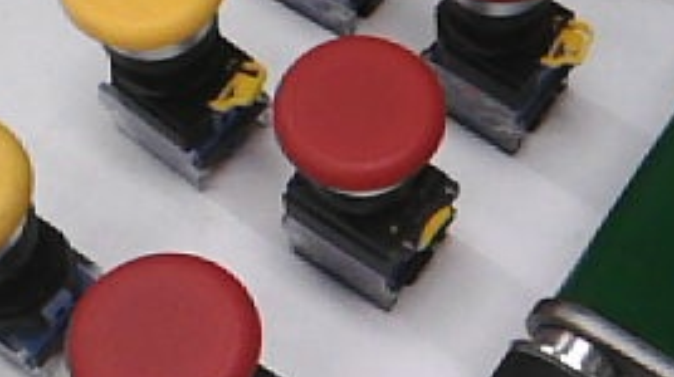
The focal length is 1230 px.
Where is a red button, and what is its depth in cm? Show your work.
Position in the image: (162, 345)
Endpoints: (69, 344), (260, 344)
Span in the image = 260 - 69 = 191 px
True span ~ 3.7 cm
Depth = focal length * true span / span in the image = 1230 * 3.7 / 191 = 23.8 cm
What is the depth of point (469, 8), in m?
0.301
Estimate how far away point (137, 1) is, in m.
0.278
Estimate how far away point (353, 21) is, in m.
0.356
